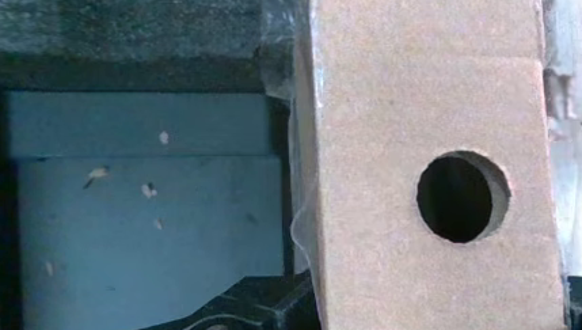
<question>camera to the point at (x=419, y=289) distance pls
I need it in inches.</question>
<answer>Depth: 4.6 in.</answer>
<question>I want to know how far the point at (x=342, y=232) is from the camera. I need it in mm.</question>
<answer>Roughly 120 mm.</answer>
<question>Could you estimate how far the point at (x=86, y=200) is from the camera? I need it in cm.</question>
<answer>41.0 cm, roughly.</answer>
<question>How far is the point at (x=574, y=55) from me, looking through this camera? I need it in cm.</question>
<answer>Roughly 87.4 cm.</answer>
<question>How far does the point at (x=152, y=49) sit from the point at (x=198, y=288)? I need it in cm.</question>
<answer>~16.2 cm</answer>
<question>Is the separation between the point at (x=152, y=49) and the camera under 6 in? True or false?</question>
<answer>False.</answer>
